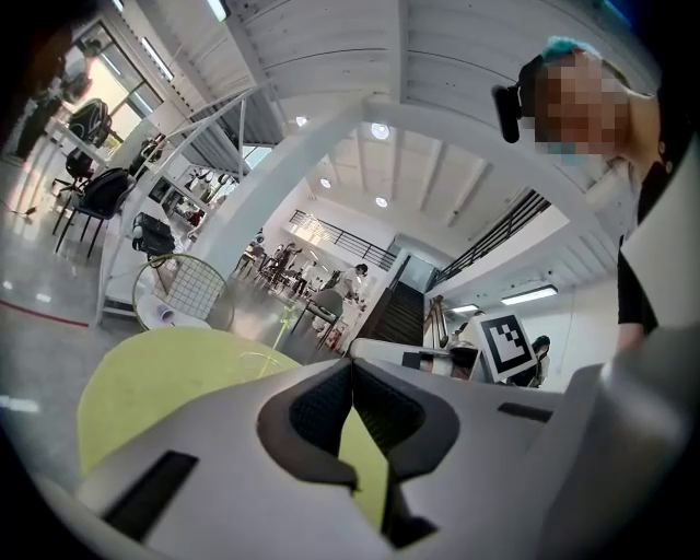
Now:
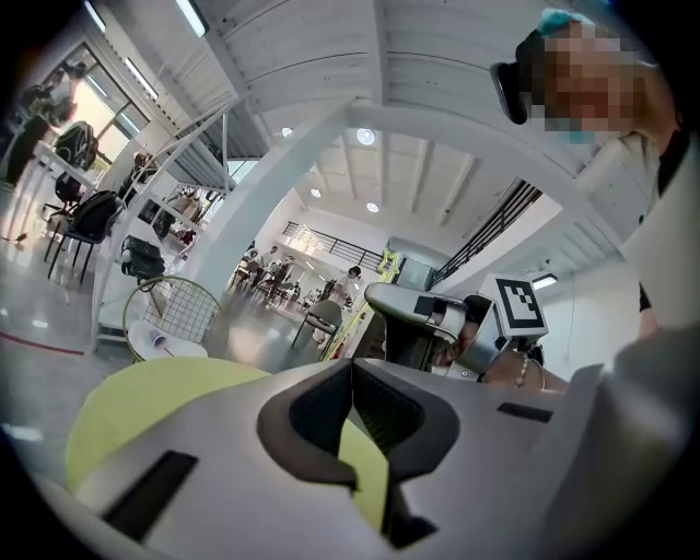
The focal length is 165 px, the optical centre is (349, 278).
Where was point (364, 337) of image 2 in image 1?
[363, 329]
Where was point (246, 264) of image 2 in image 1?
[252, 249]
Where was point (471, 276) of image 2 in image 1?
[473, 279]
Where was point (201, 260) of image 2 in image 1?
[212, 241]
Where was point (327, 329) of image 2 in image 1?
[327, 318]
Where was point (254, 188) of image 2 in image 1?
[268, 175]
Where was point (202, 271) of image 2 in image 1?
[212, 251]
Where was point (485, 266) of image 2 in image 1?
[487, 271]
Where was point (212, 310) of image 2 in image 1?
[219, 289]
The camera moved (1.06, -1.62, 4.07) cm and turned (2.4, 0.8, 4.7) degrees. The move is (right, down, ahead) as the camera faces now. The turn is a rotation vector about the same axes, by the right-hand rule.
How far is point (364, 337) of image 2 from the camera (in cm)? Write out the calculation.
Match in image 1: (363, 329)
Lens distortion: small
With the camera's turn undone = (363, 329) rotated by (-2.4, -0.8, -4.7) degrees = (365, 335)
Disparity in y = 335 - 337 = -2 px, too small to triangulate
Depth by eye ≈ 241.3 cm
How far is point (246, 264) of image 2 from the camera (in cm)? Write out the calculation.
Match in image 1: (252, 249)
Lens distortion: too large to triangulate
Depth by eye ≈ 342.1 cm
